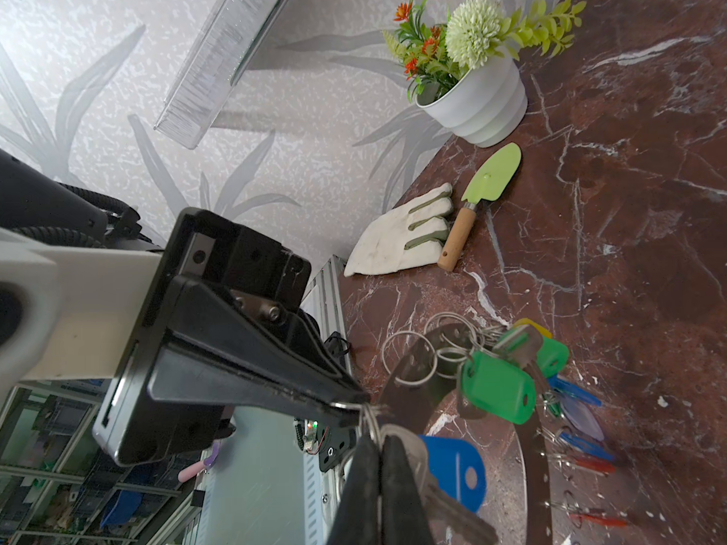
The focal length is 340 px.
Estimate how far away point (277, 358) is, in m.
0.122
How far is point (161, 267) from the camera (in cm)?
14.9
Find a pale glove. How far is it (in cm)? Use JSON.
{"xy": [399, 243], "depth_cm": 55.2}
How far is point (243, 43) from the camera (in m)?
0.460
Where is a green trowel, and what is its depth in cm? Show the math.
Location: (486, 187)
Edges: (438, 262), (514, 143)
Size in pixels = √((514 - 438)² + (262 - 143)²) = 141 px
Actual size ≈ 19.0 cm
Depth = focal length × actual size / size in pixels = 340 × 19.0 / 141 = 45.8 cm
